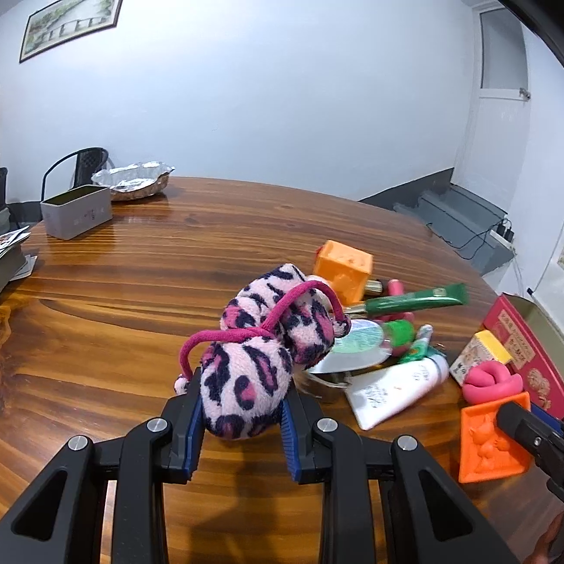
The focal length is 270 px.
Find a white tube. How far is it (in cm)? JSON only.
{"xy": [379, 394], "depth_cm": 17.9}
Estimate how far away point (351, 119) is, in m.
1.396
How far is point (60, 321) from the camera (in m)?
0.212
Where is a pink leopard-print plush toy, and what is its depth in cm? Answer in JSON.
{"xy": [278, 324], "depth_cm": 11.3}
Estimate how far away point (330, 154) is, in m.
1.581
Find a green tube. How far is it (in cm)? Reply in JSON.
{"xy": [454, 294], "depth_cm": 17.9}
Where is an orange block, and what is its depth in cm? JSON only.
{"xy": [345, 267], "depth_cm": 24.5}
